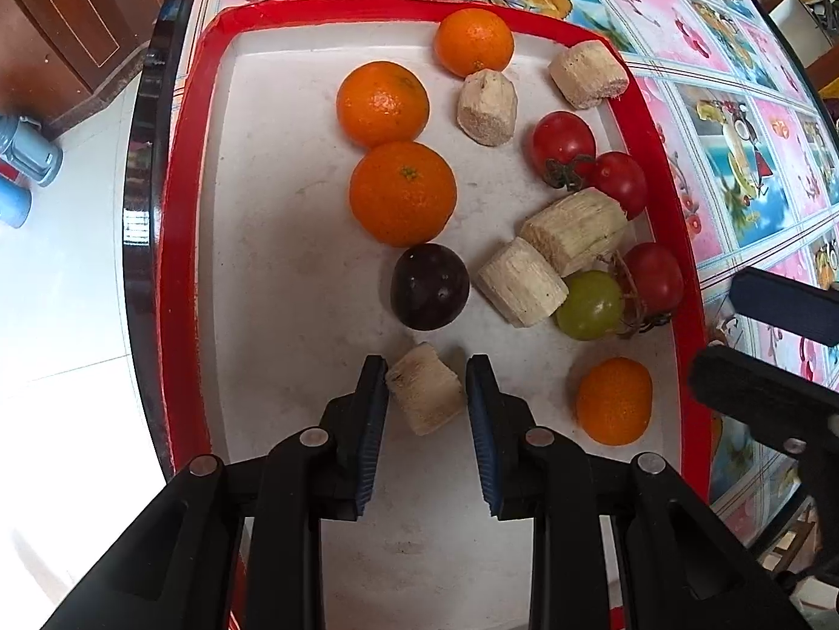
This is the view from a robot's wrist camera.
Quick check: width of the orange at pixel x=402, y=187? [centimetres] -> 3.5
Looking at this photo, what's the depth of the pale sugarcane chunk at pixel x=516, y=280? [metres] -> 0.121
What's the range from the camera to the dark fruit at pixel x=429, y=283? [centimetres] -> 11.5
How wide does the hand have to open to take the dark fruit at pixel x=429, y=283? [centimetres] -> 2.5
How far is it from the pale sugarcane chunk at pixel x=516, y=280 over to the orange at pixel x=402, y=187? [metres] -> 0.048
